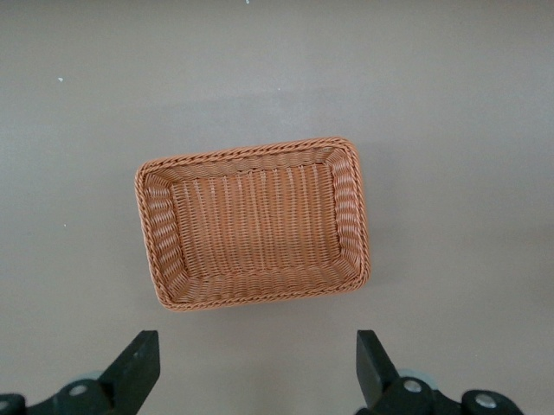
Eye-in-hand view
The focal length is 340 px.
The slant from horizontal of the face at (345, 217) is 74 degrees.
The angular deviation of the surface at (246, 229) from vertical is 88 degrees.
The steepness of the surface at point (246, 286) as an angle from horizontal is 69 degrees.
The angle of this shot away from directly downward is 8 degrees.
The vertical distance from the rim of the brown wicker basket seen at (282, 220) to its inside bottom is 6.7 centimeters.
